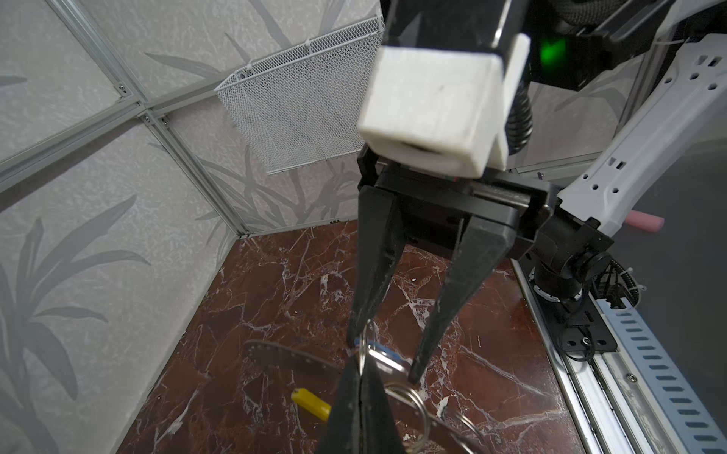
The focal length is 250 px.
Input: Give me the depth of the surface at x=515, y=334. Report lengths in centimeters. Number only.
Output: 38.7
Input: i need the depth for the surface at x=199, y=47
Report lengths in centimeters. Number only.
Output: 52.0
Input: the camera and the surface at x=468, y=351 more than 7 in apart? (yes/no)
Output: yes
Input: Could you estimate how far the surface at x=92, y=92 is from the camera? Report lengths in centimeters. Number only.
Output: 51.1
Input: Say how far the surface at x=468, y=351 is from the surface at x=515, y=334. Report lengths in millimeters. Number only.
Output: 74
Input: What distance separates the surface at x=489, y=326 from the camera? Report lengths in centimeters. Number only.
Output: 40.6
